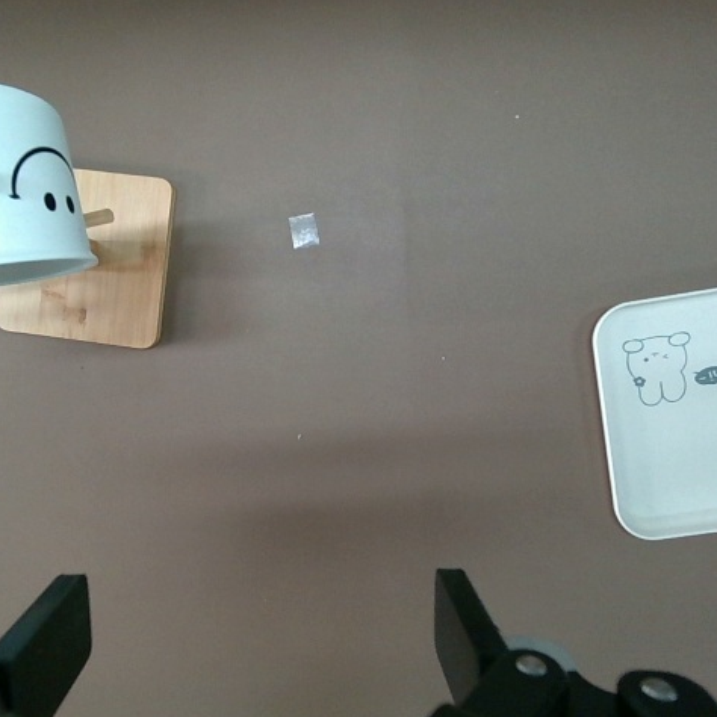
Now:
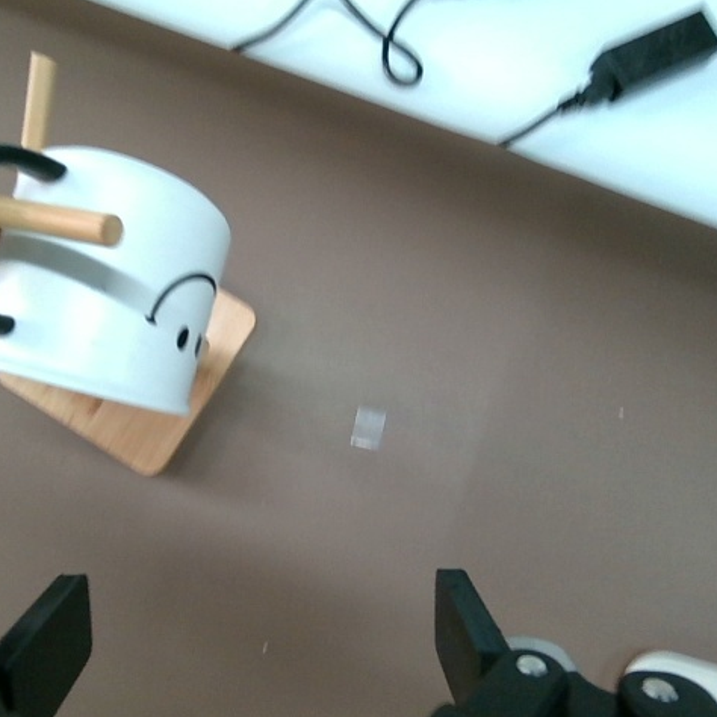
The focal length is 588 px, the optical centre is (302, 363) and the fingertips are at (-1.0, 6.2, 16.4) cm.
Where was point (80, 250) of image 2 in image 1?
out of view
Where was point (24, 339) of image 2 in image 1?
out of view
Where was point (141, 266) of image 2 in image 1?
out of view
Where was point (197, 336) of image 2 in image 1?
[65, 197]
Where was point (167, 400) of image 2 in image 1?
[62, 250]
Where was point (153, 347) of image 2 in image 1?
[28, 215]
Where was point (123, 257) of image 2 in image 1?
out of view
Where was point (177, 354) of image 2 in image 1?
[51, 214]
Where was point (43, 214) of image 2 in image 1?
out of view
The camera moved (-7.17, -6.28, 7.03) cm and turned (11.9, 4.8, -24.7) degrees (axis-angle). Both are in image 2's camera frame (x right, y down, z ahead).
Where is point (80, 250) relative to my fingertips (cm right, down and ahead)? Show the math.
Same point in image 1: out of view, so can't triangulate
Estimated depth: about 20.4 cm
Right of the camera = (x - centre x) * depth / focal length = (80 - 302) * 20.4 / 588 = -7.7 cm
Down from the camera = (y - centre y) * depth / focal length = (250 - 363) * 20.4 / 588 = -3.9 cm
From the fingertips = (right, down, depth) - fingertips = (-7.7, -3.9, 20.4) - (-1.0, 6.2, 16.4) = (-6.7, -10.1, 4.0) cm
Between the fingers? no
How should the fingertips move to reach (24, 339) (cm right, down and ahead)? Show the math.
Same point in image 1: out of view, so can't triangulate
Estimated depth: about 20.2 cm
Right of the camera = (x - centre x) * depth / focal length = (24 - 302) * 20.2 / 588 = -9.6 cm
Down from the camera = (y - centre y) * depth / focal length = (339 - 363) * 20.2 / 588 = -0.8 cm
From the fingertips = (right, down, depth) - fingertips = (-9.6, -0.8, 20.2) - (-1.0, 6.2, 16.4) = (-8.6, -7.0, 3.8) cm
Between the fingers? no
